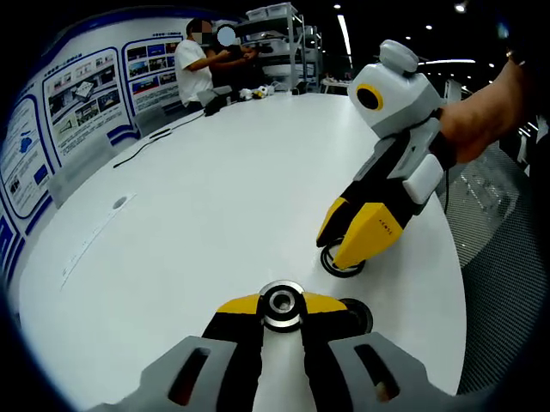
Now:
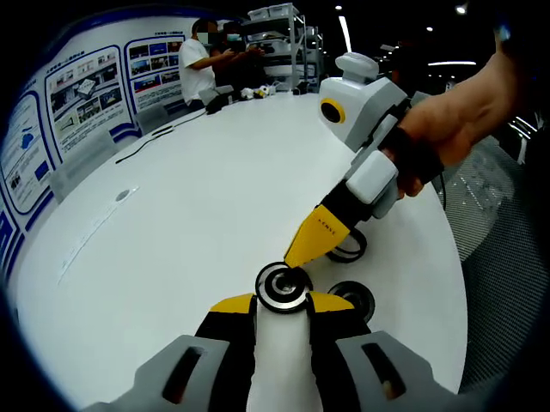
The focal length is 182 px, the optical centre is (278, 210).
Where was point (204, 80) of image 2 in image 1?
[201, 81]
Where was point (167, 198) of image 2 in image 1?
[164, 207]
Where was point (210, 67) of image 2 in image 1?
[206, 68]
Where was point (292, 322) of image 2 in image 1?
[289, 339]
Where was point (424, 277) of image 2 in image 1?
[425, 289]
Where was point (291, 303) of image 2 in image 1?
[289, 322]
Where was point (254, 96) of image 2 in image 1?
[253, 97]
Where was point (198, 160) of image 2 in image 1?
[196, 165]
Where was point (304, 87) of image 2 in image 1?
[303, 86]
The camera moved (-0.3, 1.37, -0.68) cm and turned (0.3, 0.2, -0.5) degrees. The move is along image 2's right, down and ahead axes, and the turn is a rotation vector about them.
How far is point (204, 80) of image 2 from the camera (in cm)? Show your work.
Match in image 1: (201, 81)
Lens distortion: too large to triangulate
Depth ≈ 112.1 cm
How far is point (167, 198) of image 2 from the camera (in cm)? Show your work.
Match in image 1: (164, 207)
Lens distortion: too large to triangulate
Depth ≈ 26.8 cm
